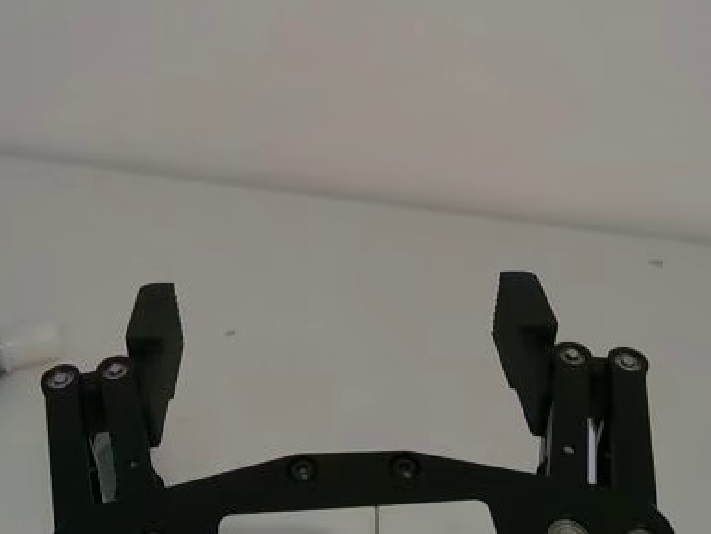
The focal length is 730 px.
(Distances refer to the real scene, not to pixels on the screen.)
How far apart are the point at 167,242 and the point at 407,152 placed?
16.0 cm

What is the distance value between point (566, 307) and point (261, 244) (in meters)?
0.179

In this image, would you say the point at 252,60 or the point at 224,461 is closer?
the point at 224,461

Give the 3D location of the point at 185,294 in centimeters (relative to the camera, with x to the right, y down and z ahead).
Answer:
(-9.3, 1.5, 39.3)

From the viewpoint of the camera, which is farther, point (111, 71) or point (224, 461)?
point (111, 71)

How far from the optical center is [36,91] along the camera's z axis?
1.565 feet

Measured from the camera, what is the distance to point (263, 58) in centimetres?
43.6

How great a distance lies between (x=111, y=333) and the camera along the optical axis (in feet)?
1.197

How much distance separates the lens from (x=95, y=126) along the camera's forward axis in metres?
0.487

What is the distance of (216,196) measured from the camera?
0.477m

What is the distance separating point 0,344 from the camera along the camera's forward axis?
33.2cm

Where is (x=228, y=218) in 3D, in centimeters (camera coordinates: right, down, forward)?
(-8.1, -3.1, 45.7)

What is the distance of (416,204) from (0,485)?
297mm

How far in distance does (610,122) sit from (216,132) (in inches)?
9.68

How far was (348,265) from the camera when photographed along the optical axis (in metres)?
0.428

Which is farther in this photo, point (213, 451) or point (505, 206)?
point (505, 206)

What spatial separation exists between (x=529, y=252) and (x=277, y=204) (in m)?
0.162

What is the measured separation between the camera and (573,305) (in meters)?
0.418

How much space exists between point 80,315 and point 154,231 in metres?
0.083

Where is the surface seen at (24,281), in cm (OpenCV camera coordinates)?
(-18.2, 0.8, 39.0)

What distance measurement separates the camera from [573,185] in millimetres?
460
